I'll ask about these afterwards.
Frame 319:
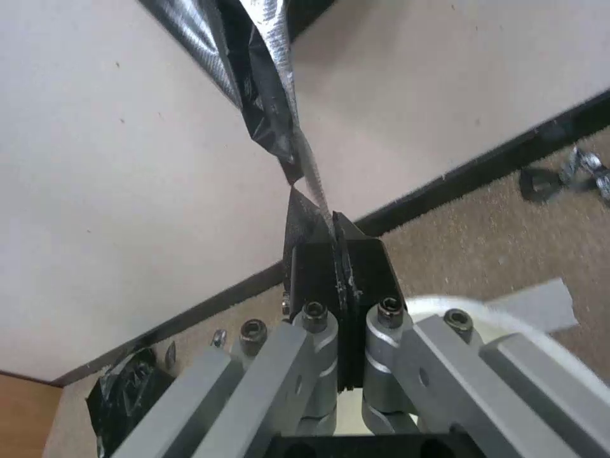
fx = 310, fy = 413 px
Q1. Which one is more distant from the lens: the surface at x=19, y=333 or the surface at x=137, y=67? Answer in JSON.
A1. {"estimate": "surface at x=19, y=333"}

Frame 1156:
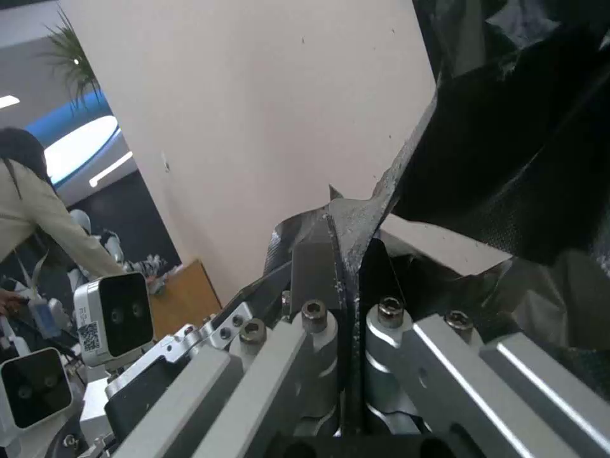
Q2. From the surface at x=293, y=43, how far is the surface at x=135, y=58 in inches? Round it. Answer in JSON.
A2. {"estimate_in": 33}

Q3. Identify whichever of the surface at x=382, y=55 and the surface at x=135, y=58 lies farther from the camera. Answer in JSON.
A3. {"estimate": "surface at x=135, y=58"}

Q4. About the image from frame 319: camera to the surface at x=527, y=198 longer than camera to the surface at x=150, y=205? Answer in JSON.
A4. {"estimate": false}

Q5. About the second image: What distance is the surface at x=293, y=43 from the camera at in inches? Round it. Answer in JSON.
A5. {"estimate_in": 24}

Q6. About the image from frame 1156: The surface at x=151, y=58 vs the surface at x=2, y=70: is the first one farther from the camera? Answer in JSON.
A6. {"estimate": false}

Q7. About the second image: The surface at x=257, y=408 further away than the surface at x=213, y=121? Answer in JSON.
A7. {"estimate": false}

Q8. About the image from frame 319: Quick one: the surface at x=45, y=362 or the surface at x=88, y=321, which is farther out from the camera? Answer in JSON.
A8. {"estimate": "surface at x=45, y=362"}

